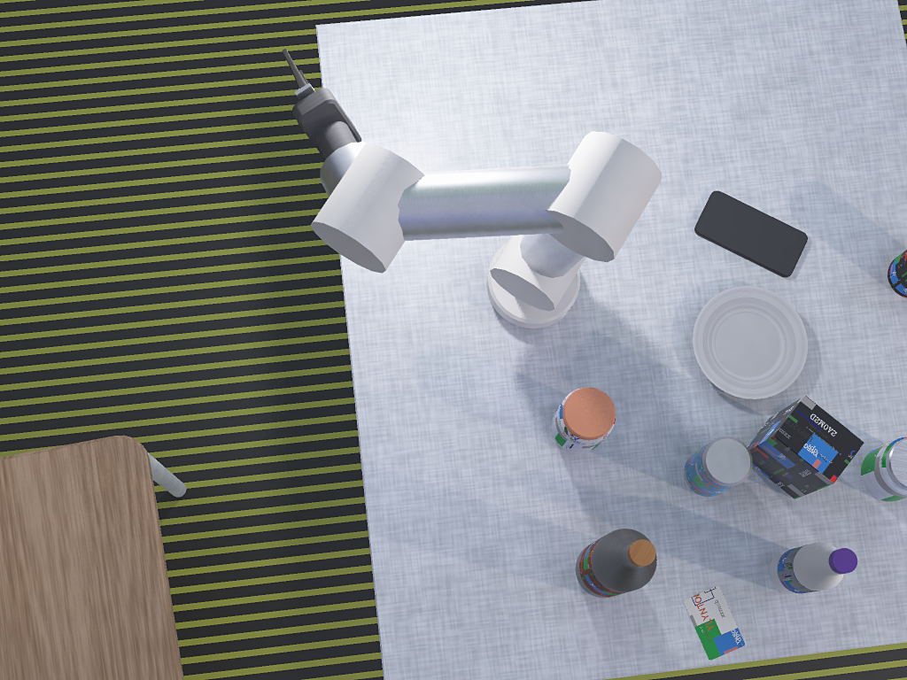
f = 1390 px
(1) how far is it the card at [714, 622] to the bottle at [810, 567]
Report lengths in meters. Return JSON.
Solution: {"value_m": 0.19}
(2) how far is it the box at [803, 448] to the jar at [583, 420]
Report lengths in meters. Return JSON.
Solution: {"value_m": 0.28}
(3) how far is it the spot at [740, 317] to the spot at [715, 12]
Report lengths in meters. Return JSON.
Solution: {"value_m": 0.47}
(4) how far is it the spot at [244, 413] to the spot at [743, 295]
Report lengths in meters. Return JSON.
Solution: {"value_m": 1.00}
(5) how far is it the spot at [800, 274] to the spot at [325, 123]
Report lengths in meters. Return JSON.
Solution: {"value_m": 0.76}
(6) What's the camera's distance to the box at [803, 448] (meters)? Return JSON.
Solution: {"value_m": 1.75}
(7) From the viewpoint of this shot, is the bottle at [810, 567] under 2.4 metres away? Return JSON.
Solution: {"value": true}
